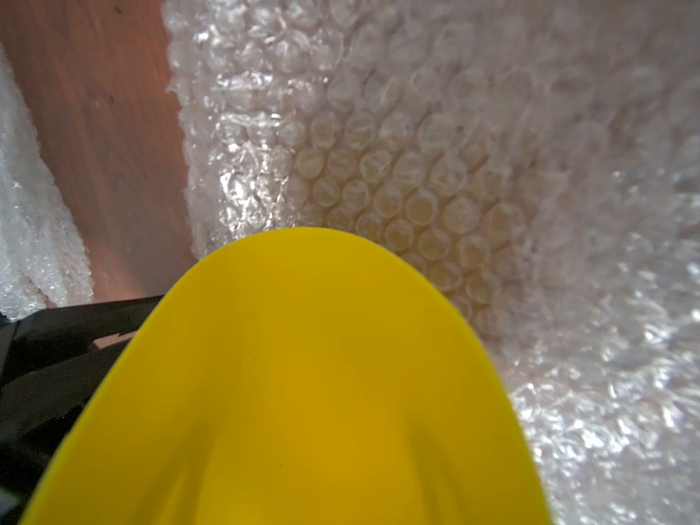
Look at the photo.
Prompt: What's the depth of the spot at (305, 55) in this frame?
Response: 80 mm

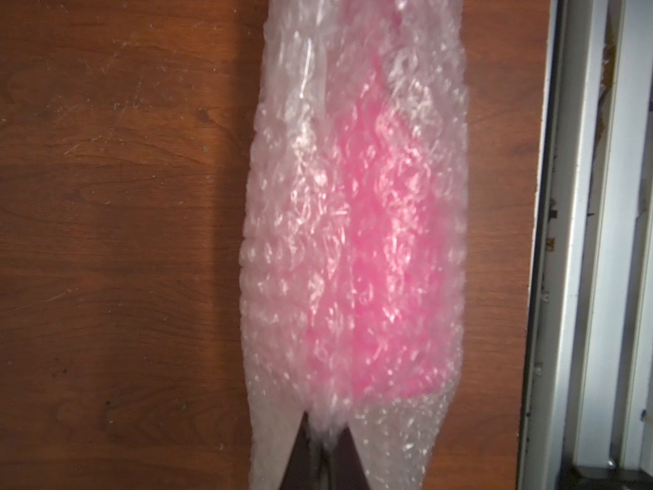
Prompt: What's the depth of the spot at (625, 137) in this frame?
Response: 166 mm

